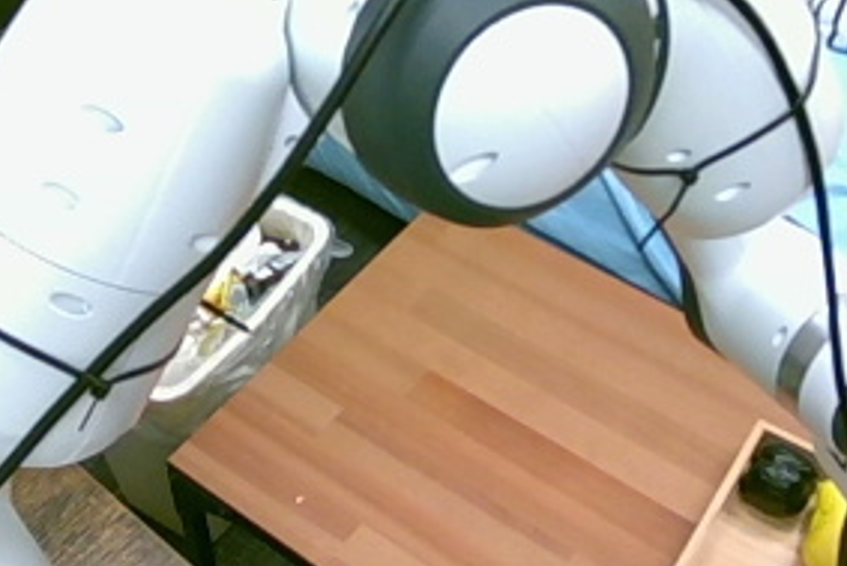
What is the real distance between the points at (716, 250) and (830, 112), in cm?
20.5
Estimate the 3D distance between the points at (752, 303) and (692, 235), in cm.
17.9
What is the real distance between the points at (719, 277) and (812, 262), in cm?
5.3
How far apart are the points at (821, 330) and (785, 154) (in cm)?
20.6
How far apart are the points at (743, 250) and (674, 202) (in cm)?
21.4
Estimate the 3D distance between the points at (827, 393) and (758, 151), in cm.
22.5
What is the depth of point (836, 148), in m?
0.519
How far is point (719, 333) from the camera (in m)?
0.733
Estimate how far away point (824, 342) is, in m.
0.665
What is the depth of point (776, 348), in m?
0.691
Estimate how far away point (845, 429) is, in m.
0.656
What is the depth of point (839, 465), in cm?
86.4
